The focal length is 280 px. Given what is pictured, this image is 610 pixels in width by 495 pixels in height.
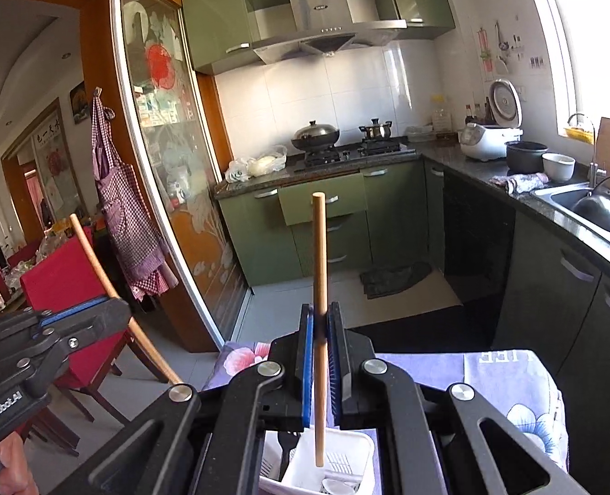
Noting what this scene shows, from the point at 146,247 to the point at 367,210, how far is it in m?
1.219

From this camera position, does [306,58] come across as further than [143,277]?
Yes

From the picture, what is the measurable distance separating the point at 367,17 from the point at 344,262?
6.041 feet

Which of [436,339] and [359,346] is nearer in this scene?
[359,346]

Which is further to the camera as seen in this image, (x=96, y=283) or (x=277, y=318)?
(x=277, y=318)

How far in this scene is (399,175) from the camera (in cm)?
152.7

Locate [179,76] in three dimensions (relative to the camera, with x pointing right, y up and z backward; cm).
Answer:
(-75.4, 100.3, -132.0)

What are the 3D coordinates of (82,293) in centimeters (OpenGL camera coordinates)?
(-95.0, -19.8, -91.5)

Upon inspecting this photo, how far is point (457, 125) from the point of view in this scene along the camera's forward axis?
5.688 feet

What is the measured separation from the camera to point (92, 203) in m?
2.252

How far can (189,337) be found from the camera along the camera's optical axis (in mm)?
1483

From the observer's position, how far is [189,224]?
134.5 cm

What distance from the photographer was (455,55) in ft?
4.628

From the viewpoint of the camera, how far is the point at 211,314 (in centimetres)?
137.3

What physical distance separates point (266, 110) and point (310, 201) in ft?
2.970

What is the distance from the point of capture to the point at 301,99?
1862mm

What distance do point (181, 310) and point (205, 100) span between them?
53.67 inches

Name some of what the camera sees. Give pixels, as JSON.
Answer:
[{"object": "white spoon", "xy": [335, 487]}, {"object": "red chair", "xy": [71, 274]}, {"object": "fork", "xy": [288, 447]}, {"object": "glass sliding door", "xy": [167, 182]}]
